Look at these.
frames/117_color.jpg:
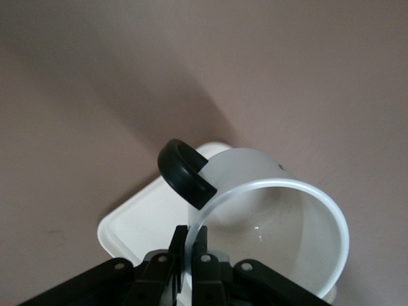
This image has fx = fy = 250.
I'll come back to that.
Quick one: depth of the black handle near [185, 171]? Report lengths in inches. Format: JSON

{"estimate_in": 5.1}

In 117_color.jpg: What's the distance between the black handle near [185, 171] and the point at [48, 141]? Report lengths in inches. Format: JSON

{"estimate_in": 10.0}

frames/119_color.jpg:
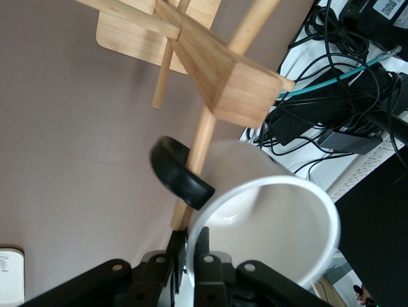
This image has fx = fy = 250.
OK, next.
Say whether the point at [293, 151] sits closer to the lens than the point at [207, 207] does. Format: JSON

{"estimate": false}

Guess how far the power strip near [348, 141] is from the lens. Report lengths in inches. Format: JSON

{"estimate_in": 24.1}

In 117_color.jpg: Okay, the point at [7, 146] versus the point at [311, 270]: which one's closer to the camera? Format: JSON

{"estimate": "point at [311, 270]"}

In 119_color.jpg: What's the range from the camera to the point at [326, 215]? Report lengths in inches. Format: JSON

{"estimate_in": 6.1}

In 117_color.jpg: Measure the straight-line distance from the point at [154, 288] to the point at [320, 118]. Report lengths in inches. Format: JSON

{"estimate_in": 11.0}

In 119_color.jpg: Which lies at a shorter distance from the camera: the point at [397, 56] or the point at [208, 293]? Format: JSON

{"estimate": "point at [208, 293]"}

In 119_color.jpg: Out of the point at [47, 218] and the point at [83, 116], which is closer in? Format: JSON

{"estimate": "point at [83, 116]"}

